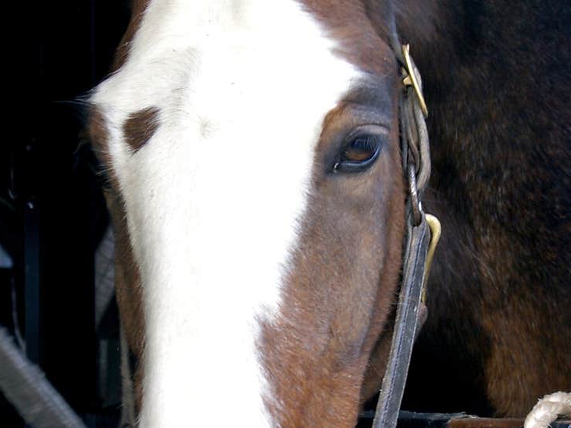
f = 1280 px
(1) The brass hardware at (431, 250) — depth? Say it as you would aloud.
Solution: Nine hundred sixty-seven millimetres
(2) Length of the brass hardware at (431, 250) (longest side)? Say it as you would aloud.
Solution: Sixty-four millimetres
